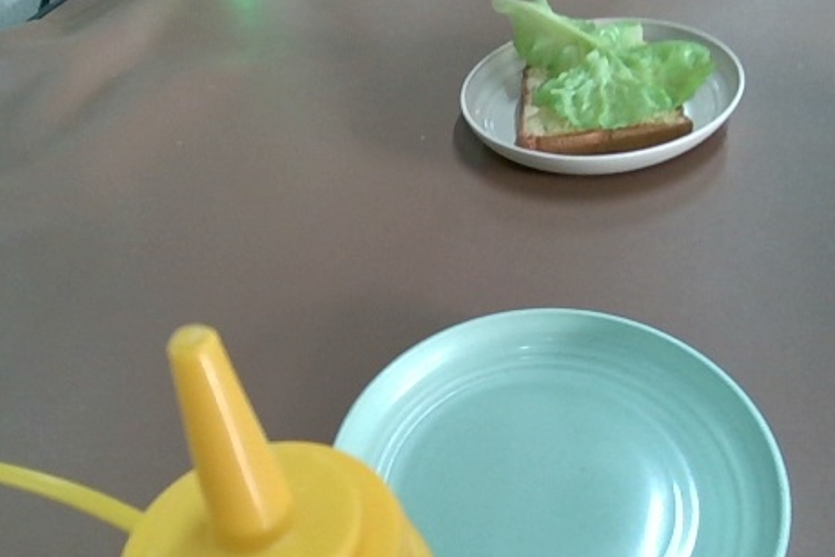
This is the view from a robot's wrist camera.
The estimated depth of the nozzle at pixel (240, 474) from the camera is 0.094 metres.
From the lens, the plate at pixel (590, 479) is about 0.328 metres away.
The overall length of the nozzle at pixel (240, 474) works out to 0.031 metres.
